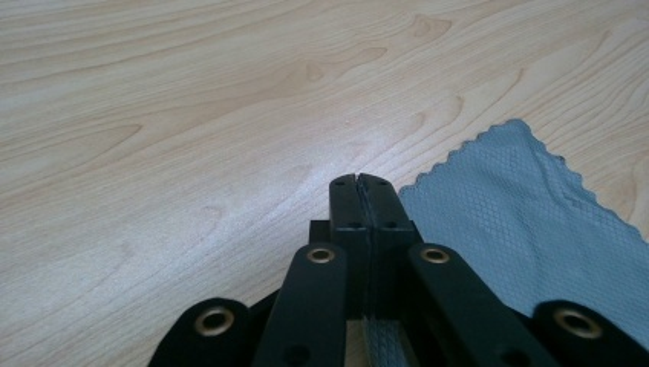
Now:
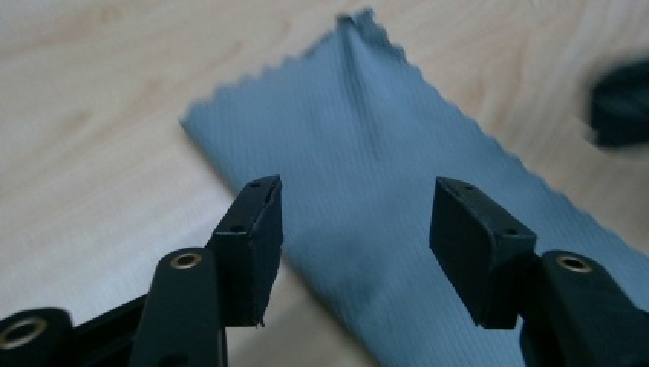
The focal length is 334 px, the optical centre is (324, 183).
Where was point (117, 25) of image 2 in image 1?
[319, 82]
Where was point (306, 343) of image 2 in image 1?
out of view
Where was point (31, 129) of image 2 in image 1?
[266, 176]
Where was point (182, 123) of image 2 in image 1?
hidden
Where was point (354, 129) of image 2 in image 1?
[527, 213]
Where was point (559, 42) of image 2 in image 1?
out of view
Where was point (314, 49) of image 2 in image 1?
[486, 128]
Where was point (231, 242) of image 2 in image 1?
on the gripper
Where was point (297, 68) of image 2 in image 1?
[474, 145]
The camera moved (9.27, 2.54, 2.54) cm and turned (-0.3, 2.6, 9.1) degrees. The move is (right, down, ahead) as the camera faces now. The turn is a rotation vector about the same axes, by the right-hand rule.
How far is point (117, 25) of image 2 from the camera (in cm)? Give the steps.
Same point in image 1: (319, 82)
Lens distortion: small
With the camera's turn undone = (319, 82) rotated by (0.3, -2.6, -9.1) degrees = (288, 83)
Disparity in x = 288 − 117 = 171 px
Pixels from centre = 288 − 324 = -36 px
Depth = (focal length × move right − pixels from centre × move ahead) ÷ disparity = (334 × 9.27 − (-36) × 2.54) ÷ 171 = (3096.18 − (-91.44)) ÷ 171 = 3187.62 ÷ 171 = 18.6 cm
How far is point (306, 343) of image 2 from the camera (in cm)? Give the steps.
Same point in image 1: out of view, so can't triangulate
Estimated depth ≈ 12.0 cm
